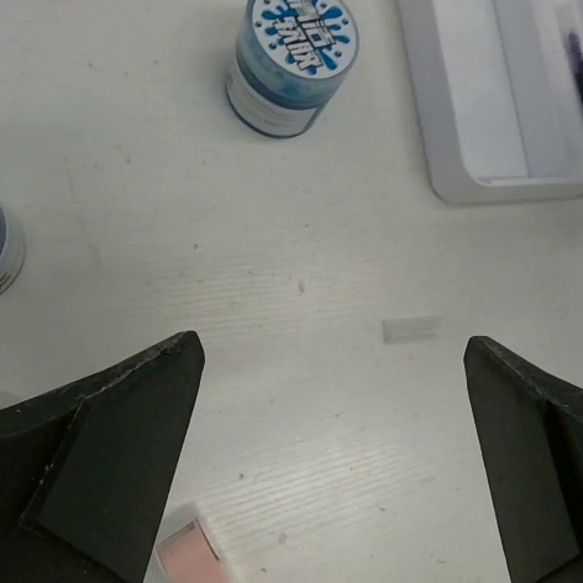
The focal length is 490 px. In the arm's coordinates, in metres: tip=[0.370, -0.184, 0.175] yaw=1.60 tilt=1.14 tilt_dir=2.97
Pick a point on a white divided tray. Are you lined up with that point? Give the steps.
White divided tray: pixel (497, 95)
Where the gripper would land if it went straight down: (237, 369)
Offset right in the image ≈ 0.195 m
Offset up in the image ≈ 0.223 m
Image right, in the arm's axes = (cos(yaw), sin(yaw)) = (cos(1.60), sin(1.60)) = (-0.029, 1.000)
Image up, in the arm's axes = (-sin(yaw), cos(yaw)) = (-1.000, -0.029)
Move = offset right × image right + offset up × image up = 0.195 × (-0.029, 1.000) + 0.223 × (-1.000, -0.029) = (-0.229, 0.189) m
Target = tip + move = (0.370, -0.184) + (-0.229, 0.189) = (0.141, 0.005) m
Length of the move = √((-0.229)² + 0.189²) = 0.297 m
Lined up (within 0.02 m)? 0.297 ≥ 0.02, so no
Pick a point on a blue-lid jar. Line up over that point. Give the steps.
Blue-lid jar: pixel (297, 51)
Where the gripper would land if it went straight down: (237, 369)
Offset right in the image ≈ 0.008 m
Offset up in the image ≈ 0.163 m
Image right, in the arm's axes = (cos(yaw), sin(yaw)) = (cos(1.60), sin(1.60)) = (-0.029, 1.000)
Image up, in the arm's axes = (-sin(yaw), cos(yaw)) = (-1.000, -0.029)
Move = offset right × image right + offset up × image up = 0.008 × (-0.029, 1.000) + 0.163 × (-1.000, -0.029) = (-0.163, 0.003) m
Target = tip + move = (0.370, -0.184) + (-0.163, 0.003) = (0.207, -0.181) m
Length of the move = √((-0.163)² + 0.003²) = 0.163 m
Lined up before the move (within 0.02 m)? 0.163 ≥ 0.02, so no
